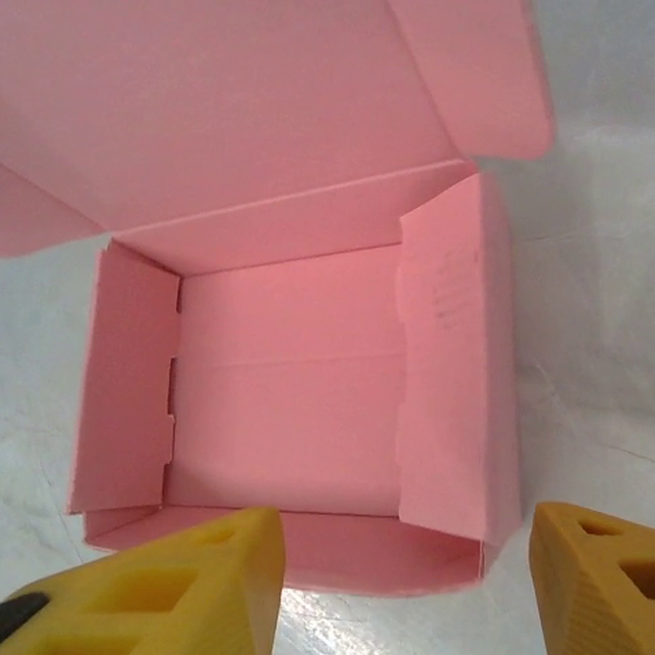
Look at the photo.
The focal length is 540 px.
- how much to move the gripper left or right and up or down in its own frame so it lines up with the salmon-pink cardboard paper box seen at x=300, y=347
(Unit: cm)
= 4.0 left, 2.8 down
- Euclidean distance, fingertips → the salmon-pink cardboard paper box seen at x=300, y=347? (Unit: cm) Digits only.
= 13.1
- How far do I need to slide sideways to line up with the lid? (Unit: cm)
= 7.6 left
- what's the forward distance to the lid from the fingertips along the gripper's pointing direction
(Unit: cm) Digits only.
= 8.6
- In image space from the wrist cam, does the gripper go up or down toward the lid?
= up
